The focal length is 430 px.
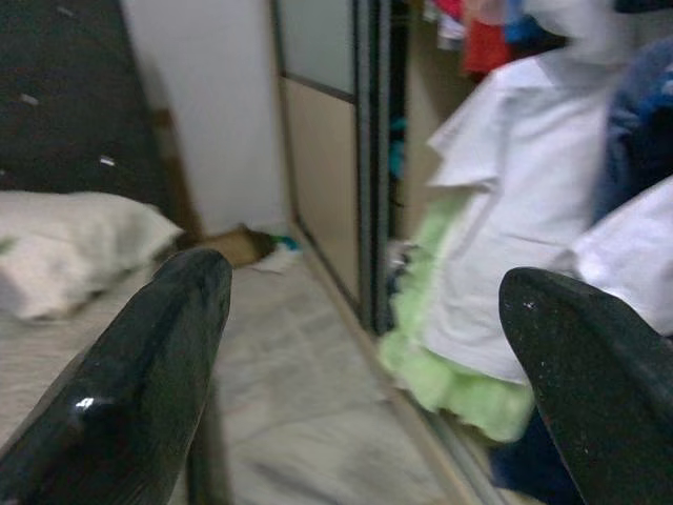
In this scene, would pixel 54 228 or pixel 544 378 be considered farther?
pixel 54 228

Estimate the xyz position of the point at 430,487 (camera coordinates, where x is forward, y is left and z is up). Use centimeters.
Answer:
(89.2, -18.3, -48.8)

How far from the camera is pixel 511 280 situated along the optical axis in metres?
0.098

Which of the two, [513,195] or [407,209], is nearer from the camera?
[513,195]

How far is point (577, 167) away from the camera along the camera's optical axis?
1.954ft

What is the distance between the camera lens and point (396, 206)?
1.025 meters

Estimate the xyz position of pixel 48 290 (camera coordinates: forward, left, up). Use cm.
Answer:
(78.4, 53.4, -7.2)

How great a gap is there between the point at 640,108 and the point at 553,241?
7.89 inches

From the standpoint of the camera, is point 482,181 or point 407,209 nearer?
point 482,181

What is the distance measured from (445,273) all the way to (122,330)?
0.686 m

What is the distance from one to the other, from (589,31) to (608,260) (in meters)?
0.291

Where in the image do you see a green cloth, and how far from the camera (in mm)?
(462, 379), 740 mm

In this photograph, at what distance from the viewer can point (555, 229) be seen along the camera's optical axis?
617mm

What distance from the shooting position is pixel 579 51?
55.6cm

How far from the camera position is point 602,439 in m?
0.069

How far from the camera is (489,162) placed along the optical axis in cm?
66.6

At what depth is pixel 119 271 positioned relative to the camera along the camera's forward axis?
0.897 metres

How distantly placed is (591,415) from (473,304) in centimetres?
61.8
